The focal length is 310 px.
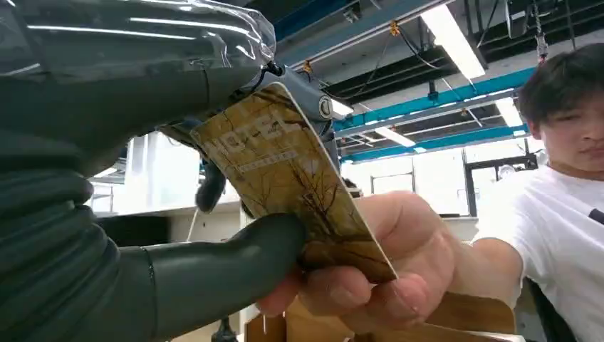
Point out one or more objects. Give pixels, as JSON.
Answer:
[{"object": "brown hotel card", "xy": [292, 184]}]

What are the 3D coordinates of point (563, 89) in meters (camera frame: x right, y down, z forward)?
(0.468, -0.152, 0.552)

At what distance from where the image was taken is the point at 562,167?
0.626m

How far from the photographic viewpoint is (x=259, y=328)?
287 millimetres

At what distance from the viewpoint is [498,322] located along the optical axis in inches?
7.82

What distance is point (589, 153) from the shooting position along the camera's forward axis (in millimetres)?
572

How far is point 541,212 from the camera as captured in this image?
1.968 feet

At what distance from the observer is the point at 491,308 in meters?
0.203

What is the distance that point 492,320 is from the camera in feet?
0.660

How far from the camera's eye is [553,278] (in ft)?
1.888
